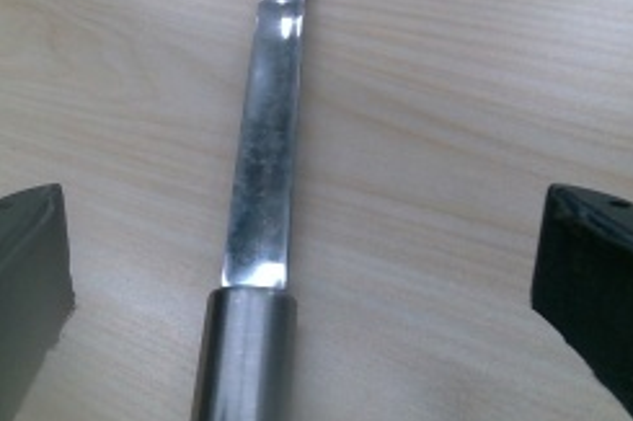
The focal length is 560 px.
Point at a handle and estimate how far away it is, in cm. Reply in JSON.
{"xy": [244, 378], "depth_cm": 12.3}
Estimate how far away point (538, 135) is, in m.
0.168
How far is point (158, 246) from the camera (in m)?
0.165
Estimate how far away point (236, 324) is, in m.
0.136
